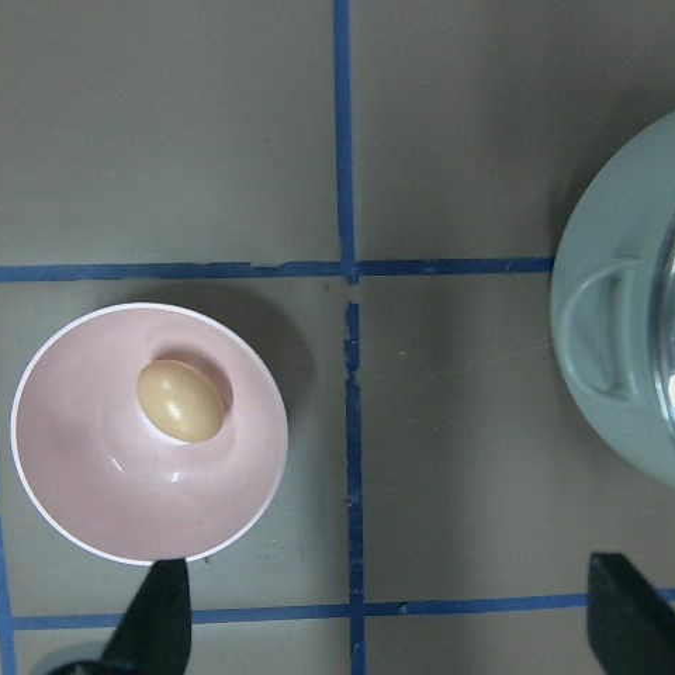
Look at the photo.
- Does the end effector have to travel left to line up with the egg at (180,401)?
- Yes.
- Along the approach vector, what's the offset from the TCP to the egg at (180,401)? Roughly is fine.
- 22 cm.
